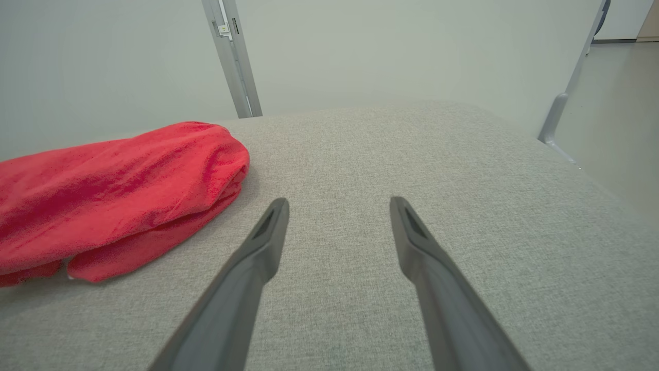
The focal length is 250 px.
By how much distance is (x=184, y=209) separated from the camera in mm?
200

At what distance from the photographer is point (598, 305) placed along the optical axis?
0.168 meters

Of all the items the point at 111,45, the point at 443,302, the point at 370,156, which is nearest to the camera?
the point at 443,302

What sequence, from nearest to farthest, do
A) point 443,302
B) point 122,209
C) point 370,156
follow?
point 443,302, point 122,209, point 370,156

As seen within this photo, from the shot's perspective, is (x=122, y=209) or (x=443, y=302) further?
(x=122, y=209)

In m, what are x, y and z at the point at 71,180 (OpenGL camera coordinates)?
(-0.203, 0.003, -0.191)

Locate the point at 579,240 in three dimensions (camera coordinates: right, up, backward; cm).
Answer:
(21.4, -4.8, -20.7)

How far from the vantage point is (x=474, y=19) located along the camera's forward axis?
646 mm

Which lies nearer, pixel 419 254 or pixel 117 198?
pixel 419 254

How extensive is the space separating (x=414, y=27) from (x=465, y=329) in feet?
2.465

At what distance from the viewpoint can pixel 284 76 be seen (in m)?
0.674

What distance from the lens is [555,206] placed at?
0.236 meters

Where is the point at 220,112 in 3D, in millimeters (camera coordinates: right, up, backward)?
(-305, 200, -709)

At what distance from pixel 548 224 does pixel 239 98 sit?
698 millimetres

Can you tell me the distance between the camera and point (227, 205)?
0.247 metres

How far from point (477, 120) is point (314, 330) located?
1.241 ft

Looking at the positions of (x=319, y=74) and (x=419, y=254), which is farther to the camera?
(x=319, y=74)

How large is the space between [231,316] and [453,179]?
0.858 ft

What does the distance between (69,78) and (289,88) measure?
56.0 centimetres

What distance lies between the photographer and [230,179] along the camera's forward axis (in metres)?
0.235

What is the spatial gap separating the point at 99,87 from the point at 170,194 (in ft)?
2.257

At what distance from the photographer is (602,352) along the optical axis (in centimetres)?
14.7

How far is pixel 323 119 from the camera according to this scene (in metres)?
0.407
